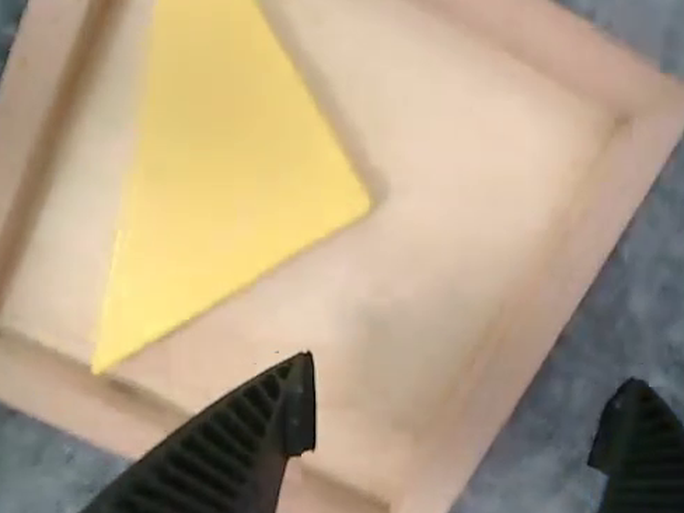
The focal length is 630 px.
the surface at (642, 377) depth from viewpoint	14.5 cm.
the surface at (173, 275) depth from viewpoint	13.6 cm.
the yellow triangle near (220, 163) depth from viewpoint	13.0 cm.
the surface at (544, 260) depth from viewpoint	13.4 cm.
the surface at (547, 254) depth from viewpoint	13.3 cm.
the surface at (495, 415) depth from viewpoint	13.9 cm.
